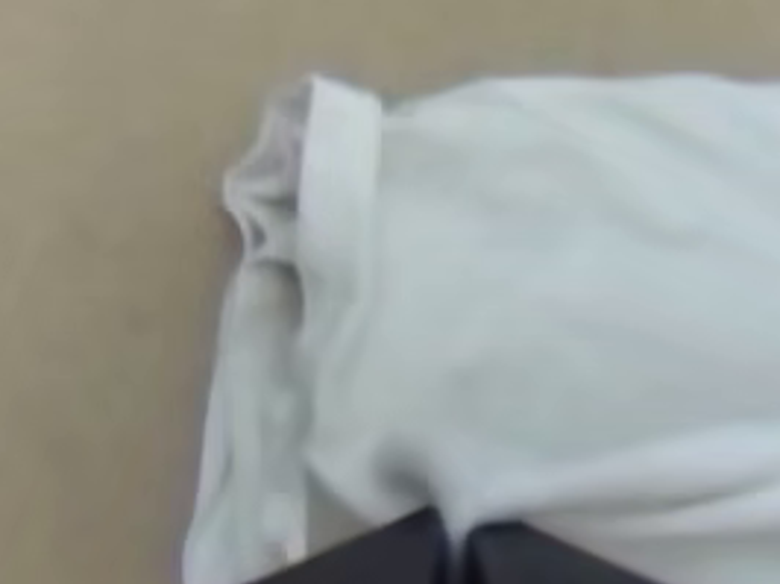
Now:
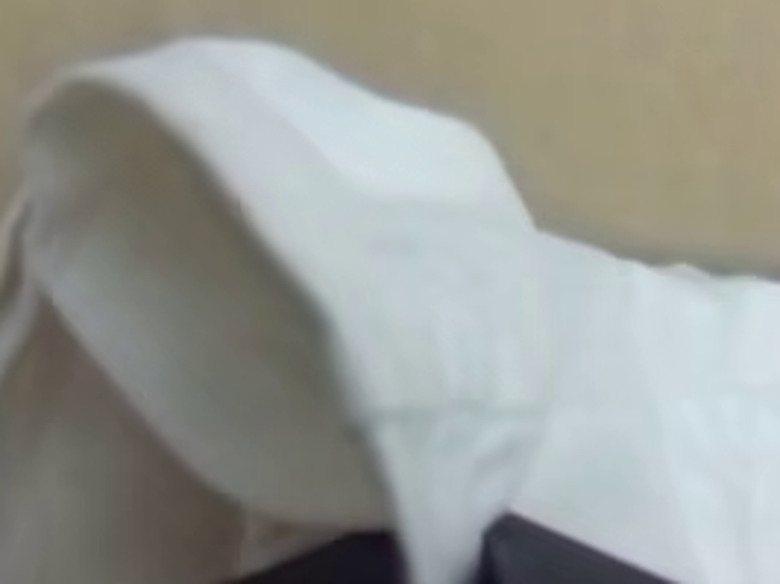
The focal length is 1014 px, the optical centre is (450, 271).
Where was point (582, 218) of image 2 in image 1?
out of view
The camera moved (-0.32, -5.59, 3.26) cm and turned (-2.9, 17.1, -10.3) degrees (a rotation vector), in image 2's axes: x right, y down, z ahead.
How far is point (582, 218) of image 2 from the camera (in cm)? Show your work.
Same point in image 1: out of view, so can't triangulate
Estimated depth: about 32.4 cm
